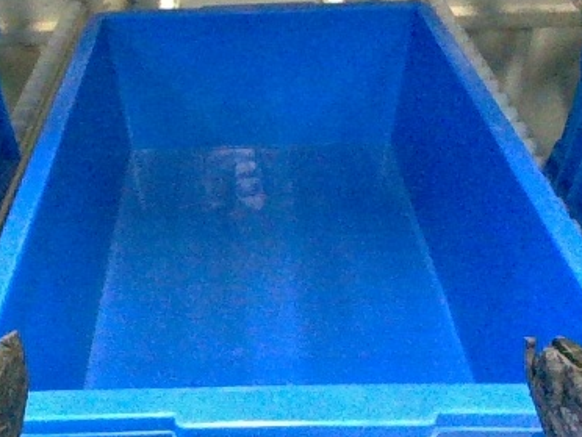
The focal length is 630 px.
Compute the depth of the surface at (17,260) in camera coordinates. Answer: ~36.0 cm.
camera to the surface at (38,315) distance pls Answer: ~38.4 cm.
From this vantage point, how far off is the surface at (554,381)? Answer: ~9.8 cm.
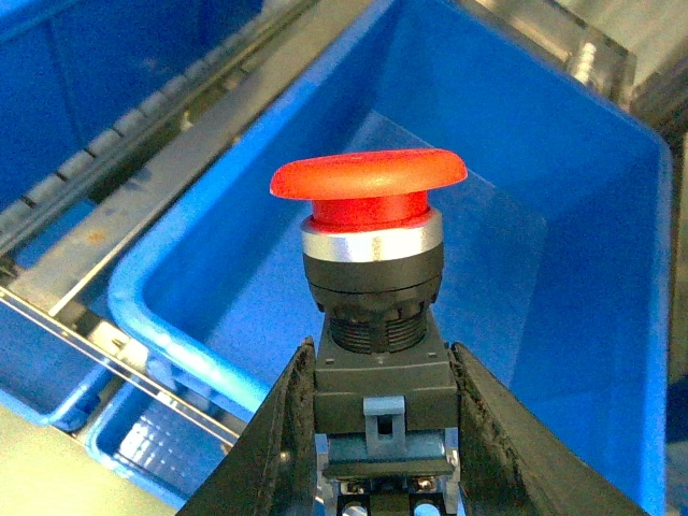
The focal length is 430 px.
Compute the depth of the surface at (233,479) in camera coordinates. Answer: ~6.3 cm.
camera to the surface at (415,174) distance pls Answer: ~7.9 cm.
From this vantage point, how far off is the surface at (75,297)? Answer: ~30.4 cm.
